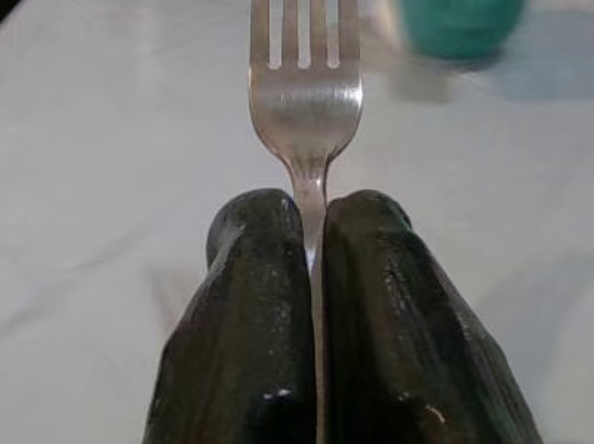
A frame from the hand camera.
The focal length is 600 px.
Compute the depth of the surface at <55, 181> in camera coordinates.
(A) 0.22 meters
(B) 0.11 meters

A

Quick check: how far is the surface at <24, 299> from the surface at <3, 206>?
(A) 0.03 meters
(B) 0.05 meters

B

How far away from the viewer does the surface at <249, 344> sit?
(A) 0.04 meters
(B) 0.06 meters
(C) 0.01 meters
(D) 0.02 meters

B

Is it the surface at <24, 299> or the surface at <3, 206> that's farther from the camera?
(A) the surface at <24, 299>
(B) the surface at <3, 206>

B

The surface at <547, 42> is it farther from camera than the surface at <246, 268>?
(A) No
(B) Yes

B

Tell me the distance from the viewpoint to the surface at <452, 304>.
(A) 0.04 meters
(B) 0.07 meters

B

